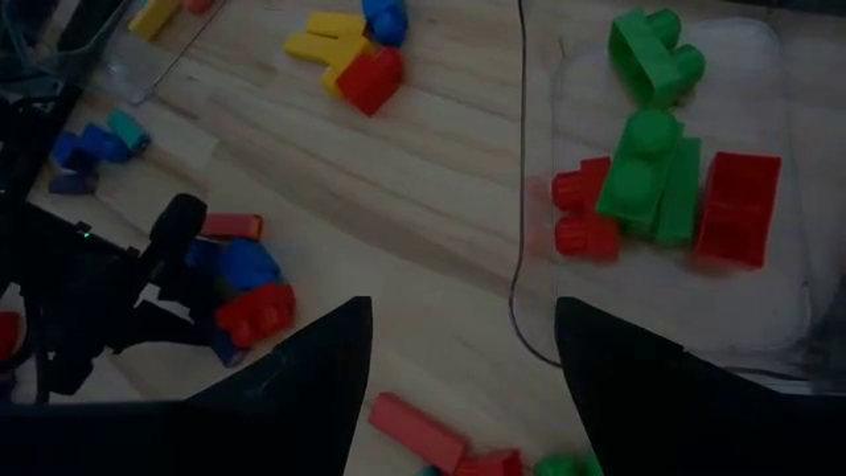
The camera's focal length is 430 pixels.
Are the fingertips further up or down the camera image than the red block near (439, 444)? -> Up.
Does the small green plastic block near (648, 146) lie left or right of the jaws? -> Right.
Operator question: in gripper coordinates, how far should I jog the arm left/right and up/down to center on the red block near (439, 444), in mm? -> Left by 2 millimetres, down by 186 millimetres.
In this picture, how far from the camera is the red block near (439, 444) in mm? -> 302 millimetres.
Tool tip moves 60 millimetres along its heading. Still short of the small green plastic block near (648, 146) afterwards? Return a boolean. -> True
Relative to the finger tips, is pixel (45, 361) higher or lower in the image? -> Lower.
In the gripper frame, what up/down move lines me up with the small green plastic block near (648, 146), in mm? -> Up by 20 millimetres.
